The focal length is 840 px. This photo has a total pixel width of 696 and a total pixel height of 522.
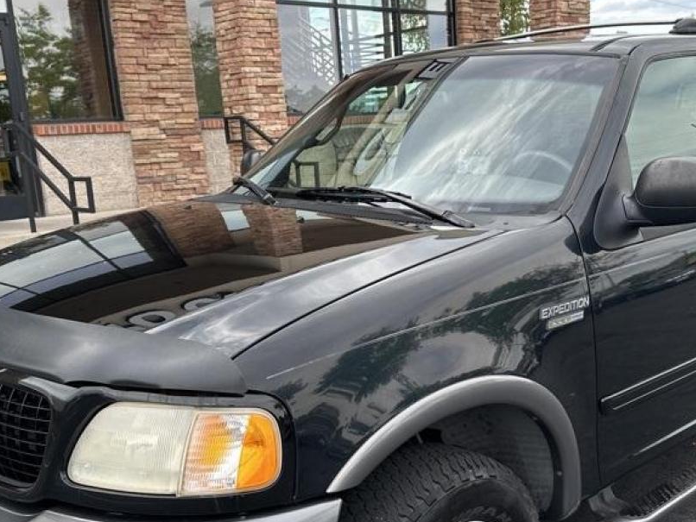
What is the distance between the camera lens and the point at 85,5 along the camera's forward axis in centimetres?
1149

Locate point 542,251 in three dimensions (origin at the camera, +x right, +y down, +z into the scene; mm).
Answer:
(576, -27, 2455)

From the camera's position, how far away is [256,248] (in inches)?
98.8

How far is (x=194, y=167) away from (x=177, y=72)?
1.28 meters

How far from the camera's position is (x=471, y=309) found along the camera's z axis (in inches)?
87.9

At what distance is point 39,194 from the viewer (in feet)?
35.3

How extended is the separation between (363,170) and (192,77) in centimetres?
934

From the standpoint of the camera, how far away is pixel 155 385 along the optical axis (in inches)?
72.7

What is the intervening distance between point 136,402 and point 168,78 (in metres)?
10.4

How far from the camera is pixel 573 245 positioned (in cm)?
254

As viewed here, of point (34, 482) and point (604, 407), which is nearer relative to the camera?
point (34, 482)

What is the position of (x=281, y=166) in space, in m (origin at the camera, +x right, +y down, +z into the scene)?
(-0.28, -0.39, 3.59)

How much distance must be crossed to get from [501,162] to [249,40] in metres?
7.93

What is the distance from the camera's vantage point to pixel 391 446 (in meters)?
2.00

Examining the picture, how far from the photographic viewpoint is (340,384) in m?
1.95

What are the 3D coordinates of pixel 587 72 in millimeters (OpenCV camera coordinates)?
(840, -658, 2944)

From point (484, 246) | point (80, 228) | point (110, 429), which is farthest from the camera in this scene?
point (80, 228)

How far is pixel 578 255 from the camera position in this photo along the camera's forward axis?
255cm

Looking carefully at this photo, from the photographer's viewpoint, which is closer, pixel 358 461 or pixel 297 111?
pixel 358 461

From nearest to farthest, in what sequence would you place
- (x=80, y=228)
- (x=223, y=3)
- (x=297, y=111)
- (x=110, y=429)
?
(x=110, y=429) → (x=80, y=228) → (x=223, y=3) → (x=297, y=111)

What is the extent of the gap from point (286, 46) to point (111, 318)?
1208 centimetres

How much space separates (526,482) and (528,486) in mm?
19
